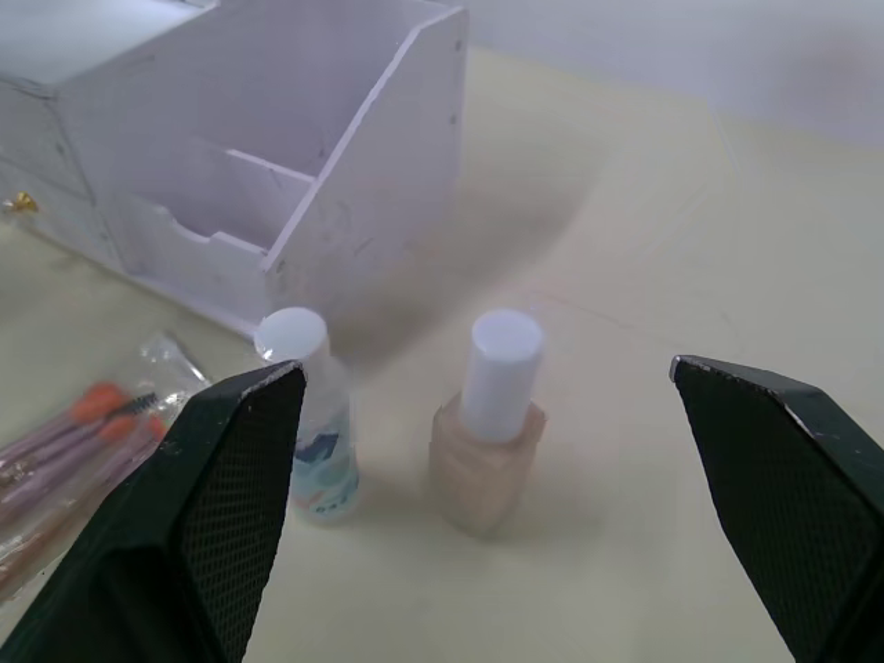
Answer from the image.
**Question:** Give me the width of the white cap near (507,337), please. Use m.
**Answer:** Probably around 0.02 m.

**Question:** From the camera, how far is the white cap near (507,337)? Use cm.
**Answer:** Looks like 17 cm.

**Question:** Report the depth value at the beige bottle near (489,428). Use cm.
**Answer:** 19 cm.

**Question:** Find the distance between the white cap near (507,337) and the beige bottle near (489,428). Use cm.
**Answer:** They're about 4 cm apart.

